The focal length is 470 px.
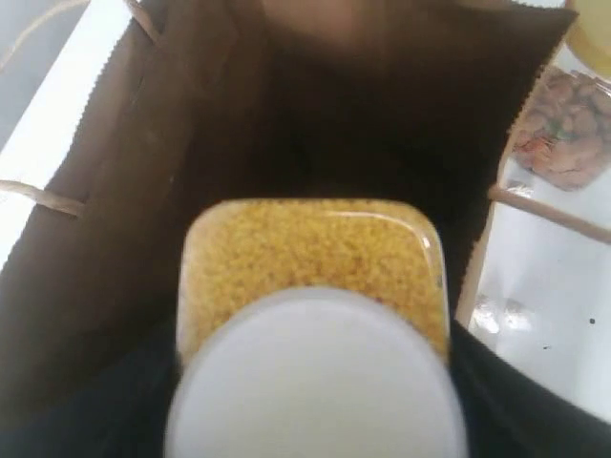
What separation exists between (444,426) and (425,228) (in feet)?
0.119

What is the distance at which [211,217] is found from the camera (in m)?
0.091

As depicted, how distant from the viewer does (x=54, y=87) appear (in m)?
0.516

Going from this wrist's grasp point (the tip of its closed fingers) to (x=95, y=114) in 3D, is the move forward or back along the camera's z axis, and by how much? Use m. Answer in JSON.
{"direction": "forward", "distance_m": 0.049}

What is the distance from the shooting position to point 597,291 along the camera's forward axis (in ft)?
1.254

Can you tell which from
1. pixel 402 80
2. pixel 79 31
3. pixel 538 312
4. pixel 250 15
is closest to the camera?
pixel 250 15

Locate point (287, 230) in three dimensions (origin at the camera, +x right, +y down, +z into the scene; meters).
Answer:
(-0.003, 0.004, 0.090)

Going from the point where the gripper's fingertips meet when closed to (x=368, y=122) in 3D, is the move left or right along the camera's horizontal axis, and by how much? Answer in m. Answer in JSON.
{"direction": "right", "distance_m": 0.038}

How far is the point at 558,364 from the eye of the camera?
0.366 meters

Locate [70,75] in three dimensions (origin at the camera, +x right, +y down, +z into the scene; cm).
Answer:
(-25.6, -14.4, 51.8)

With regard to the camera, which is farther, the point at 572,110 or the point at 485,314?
the point at 485,314

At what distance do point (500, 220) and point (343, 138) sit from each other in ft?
0.607

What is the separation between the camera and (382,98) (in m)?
0.258

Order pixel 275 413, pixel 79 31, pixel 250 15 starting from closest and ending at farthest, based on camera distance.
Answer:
pixel 275 413, pixel 250 15, pixel 79 31

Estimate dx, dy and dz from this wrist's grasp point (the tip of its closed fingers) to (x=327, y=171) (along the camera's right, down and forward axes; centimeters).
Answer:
(1.7, -6.0, 24.4)

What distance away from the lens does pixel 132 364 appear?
8.0 cm

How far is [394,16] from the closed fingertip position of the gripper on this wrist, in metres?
0.149

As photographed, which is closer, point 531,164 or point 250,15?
point 250,15

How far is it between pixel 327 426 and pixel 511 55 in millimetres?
181

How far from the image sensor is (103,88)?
0.170 metres

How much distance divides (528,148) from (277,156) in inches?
8.73

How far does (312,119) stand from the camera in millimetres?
298

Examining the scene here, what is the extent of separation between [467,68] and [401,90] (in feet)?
0.128

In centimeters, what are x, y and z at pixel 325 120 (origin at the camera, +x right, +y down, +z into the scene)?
(1.3, -5.5, 29.6)

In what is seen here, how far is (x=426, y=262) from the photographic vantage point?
0.290 feet

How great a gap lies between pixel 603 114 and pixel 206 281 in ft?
1.069

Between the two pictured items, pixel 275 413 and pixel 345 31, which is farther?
pixel 345 31
